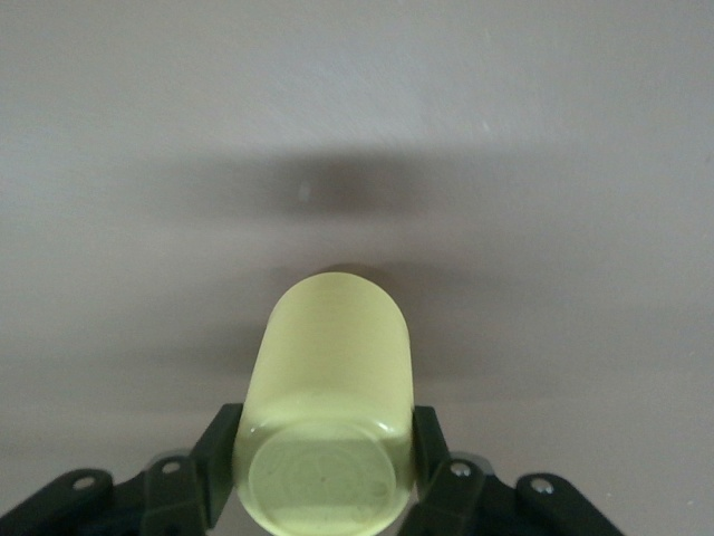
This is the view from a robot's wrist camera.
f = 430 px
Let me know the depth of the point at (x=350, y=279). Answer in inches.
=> 7.9in
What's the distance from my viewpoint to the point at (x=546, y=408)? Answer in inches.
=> 9.5in
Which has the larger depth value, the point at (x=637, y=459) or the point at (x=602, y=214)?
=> the point at (x=637, y=459)
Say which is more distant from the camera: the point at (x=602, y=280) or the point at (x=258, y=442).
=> the point at (x=602, y=280)
